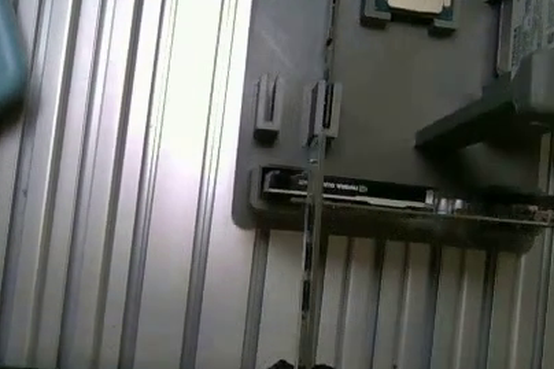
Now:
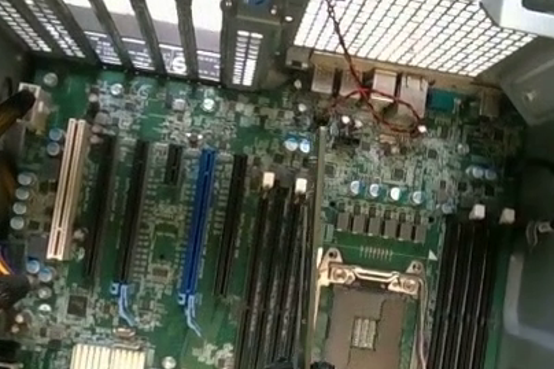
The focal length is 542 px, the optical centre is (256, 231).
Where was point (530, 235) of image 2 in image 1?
out of view
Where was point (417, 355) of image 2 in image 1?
out of view
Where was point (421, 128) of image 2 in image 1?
out of view
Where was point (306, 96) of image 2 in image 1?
out of view
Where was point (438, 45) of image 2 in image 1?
out of view
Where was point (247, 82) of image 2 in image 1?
out of view
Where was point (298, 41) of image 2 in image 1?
out of view
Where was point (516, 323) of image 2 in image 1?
out of view
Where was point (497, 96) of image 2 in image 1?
out of view
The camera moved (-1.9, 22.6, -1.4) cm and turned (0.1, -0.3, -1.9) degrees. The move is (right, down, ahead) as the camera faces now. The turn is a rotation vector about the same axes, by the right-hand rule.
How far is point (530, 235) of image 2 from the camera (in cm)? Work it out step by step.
Same point in image 1: out of view, so can't triangulate
Depth by eye ≈ 34.2 cm
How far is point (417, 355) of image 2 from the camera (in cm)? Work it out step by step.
Same point in image 1: out of view, so can't triangulate
Depth by eye ≈ 35.0 cm
